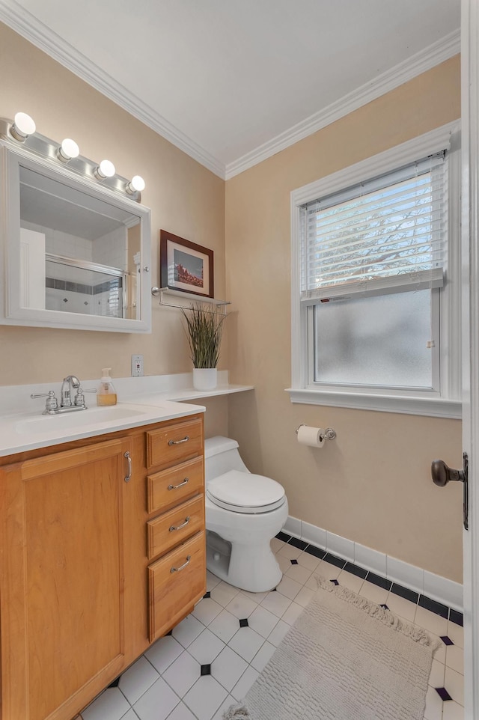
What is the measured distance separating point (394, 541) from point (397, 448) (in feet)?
1.58

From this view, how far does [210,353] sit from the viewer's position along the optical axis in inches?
75.4

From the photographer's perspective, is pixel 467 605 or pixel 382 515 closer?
pixel 467 605

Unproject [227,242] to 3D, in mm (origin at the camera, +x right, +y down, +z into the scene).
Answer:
(-87, -883, 2271)

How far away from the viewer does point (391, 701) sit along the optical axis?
1023 millimetres

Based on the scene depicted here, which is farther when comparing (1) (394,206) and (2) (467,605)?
(1) (394,206)

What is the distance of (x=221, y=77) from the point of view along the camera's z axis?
1535 millimetres

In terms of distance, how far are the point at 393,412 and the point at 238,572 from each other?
1126mm

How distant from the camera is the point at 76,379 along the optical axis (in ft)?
4.31

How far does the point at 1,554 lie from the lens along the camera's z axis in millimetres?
742

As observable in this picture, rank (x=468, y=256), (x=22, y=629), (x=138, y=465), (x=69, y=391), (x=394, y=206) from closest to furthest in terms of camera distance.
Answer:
(x=468, y=256), (x=22, y=629), (x=138, y=465), (x=69, y=391), (x=394, y=206)

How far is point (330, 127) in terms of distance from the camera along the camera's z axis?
1.75 meters

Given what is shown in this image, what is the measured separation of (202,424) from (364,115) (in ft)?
5.95

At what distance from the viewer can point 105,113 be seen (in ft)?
5.11

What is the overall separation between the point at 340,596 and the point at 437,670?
424 millimetres

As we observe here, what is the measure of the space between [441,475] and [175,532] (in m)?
1.00

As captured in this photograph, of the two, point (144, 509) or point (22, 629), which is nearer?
point (22, 629)

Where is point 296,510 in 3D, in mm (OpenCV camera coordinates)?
(359, 957, 1924)

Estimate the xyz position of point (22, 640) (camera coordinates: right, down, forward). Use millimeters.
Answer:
(-559, 723, 782)

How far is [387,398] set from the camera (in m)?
1.54

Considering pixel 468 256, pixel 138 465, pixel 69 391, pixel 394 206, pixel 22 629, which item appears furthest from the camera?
pixel 394 206

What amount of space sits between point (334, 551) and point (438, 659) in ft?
2.09

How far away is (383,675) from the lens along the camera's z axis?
1104mm
